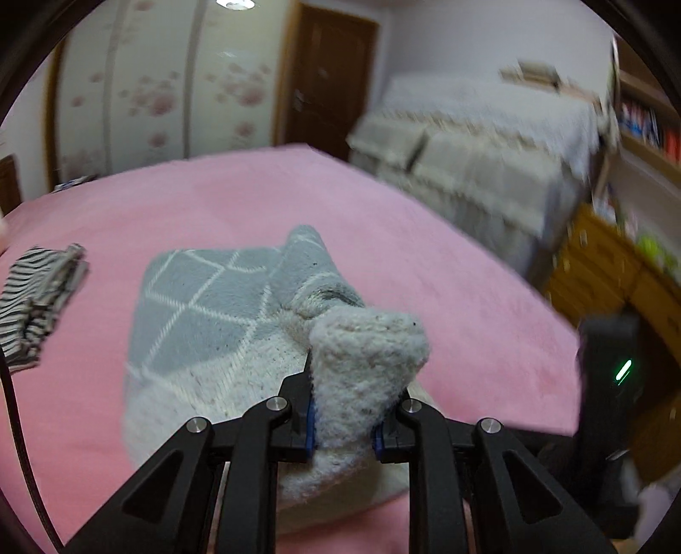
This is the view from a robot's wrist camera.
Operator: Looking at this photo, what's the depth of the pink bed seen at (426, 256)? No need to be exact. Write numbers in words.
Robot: forty-four centimetres
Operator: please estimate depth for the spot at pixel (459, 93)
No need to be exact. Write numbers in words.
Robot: one hundred three centimetres
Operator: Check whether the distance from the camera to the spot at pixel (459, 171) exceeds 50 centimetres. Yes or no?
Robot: yes
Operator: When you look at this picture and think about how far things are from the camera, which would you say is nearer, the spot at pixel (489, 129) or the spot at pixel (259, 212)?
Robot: the spot at pixel (259, 212)
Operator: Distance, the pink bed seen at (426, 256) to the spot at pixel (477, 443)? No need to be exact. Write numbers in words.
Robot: forty centimetres
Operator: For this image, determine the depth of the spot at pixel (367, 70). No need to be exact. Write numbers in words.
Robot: two hundred fourteen centimetres
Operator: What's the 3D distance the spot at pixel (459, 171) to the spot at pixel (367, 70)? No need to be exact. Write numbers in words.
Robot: two hundred twenty centimetres
